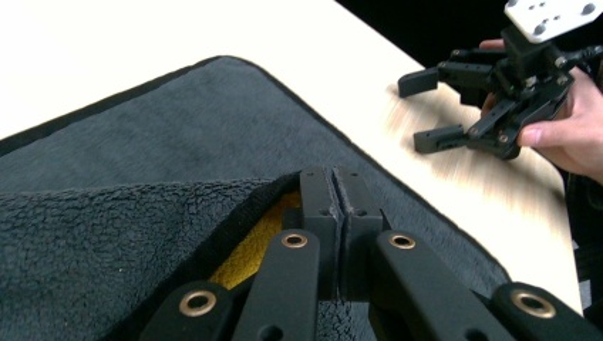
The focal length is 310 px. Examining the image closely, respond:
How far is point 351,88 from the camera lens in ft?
1.020

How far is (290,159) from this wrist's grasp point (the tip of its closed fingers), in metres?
0.110

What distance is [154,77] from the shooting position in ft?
0.712

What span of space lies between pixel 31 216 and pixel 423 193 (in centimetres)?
24.9

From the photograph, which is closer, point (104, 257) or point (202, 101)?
point (104, 257)

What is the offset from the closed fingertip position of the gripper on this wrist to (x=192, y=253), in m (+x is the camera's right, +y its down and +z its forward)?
(-0.059, 0.030, 0.027)

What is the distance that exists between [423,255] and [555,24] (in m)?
0.252

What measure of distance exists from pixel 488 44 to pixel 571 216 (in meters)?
0.214

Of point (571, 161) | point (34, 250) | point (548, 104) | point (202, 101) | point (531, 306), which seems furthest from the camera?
point (571, 161)

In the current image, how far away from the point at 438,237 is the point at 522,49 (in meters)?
0.162

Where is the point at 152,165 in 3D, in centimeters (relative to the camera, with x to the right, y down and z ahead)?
(-8.6, -0.3, 17.7)

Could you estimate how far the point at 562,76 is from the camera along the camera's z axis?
241 millimetres

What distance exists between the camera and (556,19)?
0.726ft

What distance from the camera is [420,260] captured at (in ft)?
0.211

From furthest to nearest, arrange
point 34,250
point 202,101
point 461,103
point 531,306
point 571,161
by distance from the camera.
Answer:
point 461,103
point 571,161
point 202,101
point 34,250
point 531,306

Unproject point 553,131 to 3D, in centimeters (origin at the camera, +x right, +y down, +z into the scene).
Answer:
(20.1, -3.1, 24.4)

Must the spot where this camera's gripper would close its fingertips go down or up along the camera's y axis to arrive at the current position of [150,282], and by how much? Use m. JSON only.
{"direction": "down", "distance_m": 0.038}

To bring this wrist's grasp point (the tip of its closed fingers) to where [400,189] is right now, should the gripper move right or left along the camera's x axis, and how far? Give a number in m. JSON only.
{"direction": "right", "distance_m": 0.069}

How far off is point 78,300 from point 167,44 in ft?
0.653

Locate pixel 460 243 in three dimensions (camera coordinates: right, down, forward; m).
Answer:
(0.123, 0.057, 0.238)

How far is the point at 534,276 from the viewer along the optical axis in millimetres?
252

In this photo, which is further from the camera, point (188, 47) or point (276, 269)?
point (188, 47)

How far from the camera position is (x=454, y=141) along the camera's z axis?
0.866 ft

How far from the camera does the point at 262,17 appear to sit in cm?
32.3

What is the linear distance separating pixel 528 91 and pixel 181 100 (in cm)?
27.4

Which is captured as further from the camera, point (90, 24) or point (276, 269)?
point (90, 24)

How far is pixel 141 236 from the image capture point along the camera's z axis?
133 millimetres
